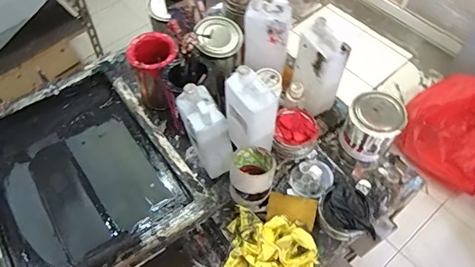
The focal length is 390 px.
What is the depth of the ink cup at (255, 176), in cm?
77.0
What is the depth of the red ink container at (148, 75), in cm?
87.2
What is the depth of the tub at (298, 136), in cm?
83.3
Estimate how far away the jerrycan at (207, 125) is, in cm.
74.1
